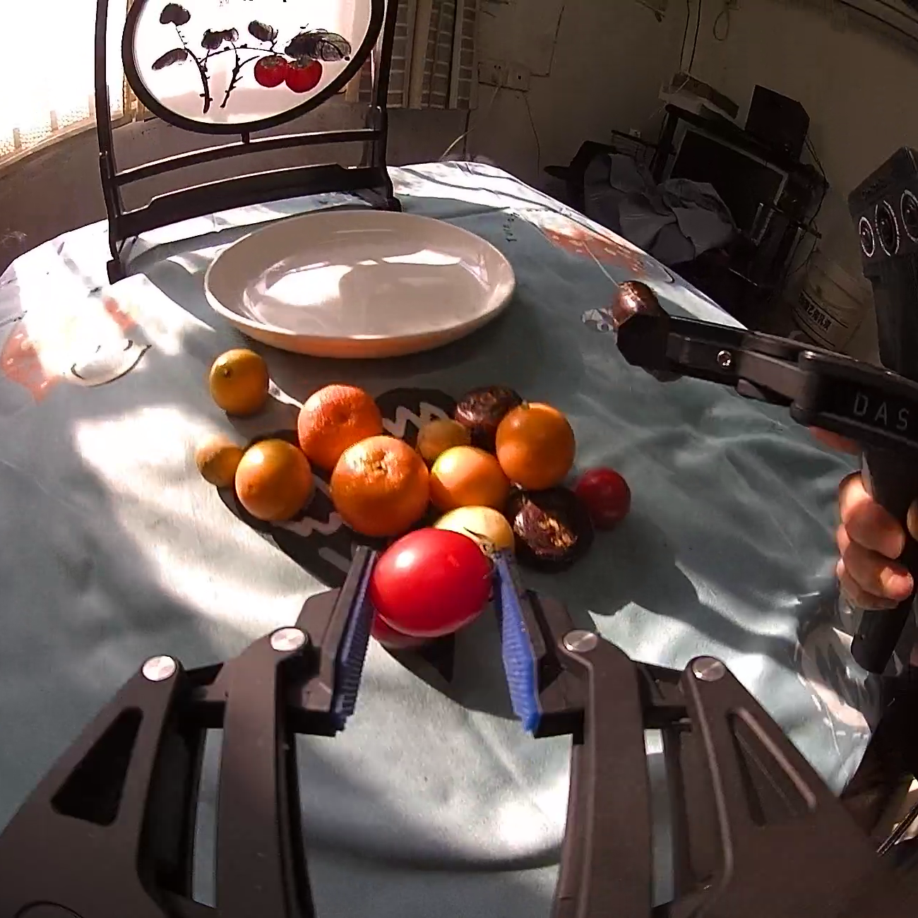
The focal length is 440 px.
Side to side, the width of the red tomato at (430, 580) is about 3.1 centimetres.
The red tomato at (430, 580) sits 10.2 centimetres from the camera.
